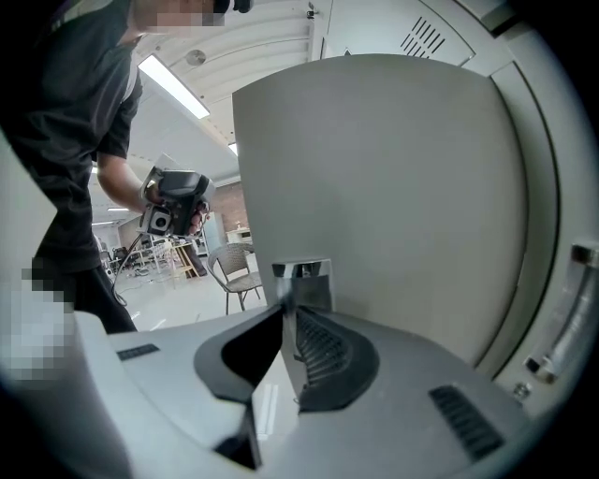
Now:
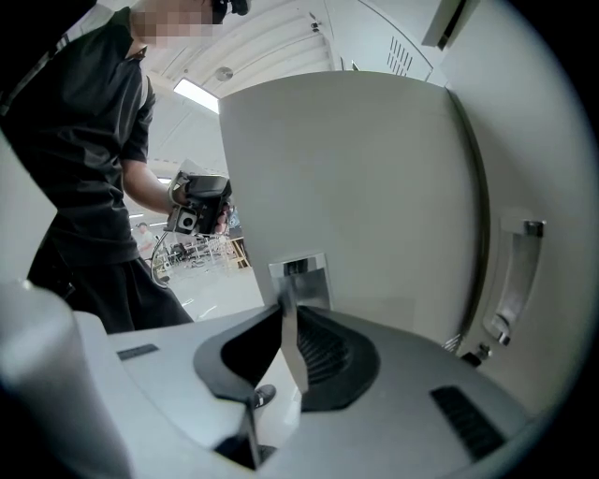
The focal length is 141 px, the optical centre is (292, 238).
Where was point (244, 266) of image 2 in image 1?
[193, 275]
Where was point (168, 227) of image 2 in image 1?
moved
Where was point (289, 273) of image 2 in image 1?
moved
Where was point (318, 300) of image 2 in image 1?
moved
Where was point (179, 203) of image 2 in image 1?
moved
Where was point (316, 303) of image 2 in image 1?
moved
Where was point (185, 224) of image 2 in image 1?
moved
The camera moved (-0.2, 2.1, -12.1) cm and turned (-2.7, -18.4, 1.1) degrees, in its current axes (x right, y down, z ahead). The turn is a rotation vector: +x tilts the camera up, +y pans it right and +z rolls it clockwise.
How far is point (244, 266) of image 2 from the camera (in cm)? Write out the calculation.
Same point in image 1: (193, 275)
Lens distortion: too large to triangulate
Estimated depth ≈ 326.6 cm
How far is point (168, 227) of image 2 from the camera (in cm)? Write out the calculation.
Same point in image 1: it moved, so can't triangulate
Estimated depth ≈ 22.4 cm
